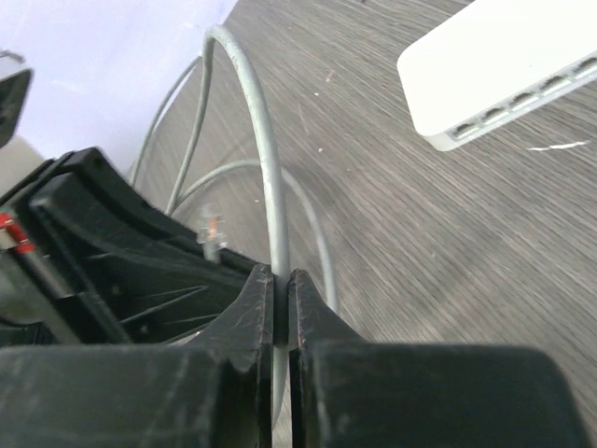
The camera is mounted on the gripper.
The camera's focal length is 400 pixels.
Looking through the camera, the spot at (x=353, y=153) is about 288mm away.
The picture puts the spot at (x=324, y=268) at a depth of 271mm.
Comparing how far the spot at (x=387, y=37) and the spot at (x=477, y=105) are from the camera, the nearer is the spot at (x=477, y=105).
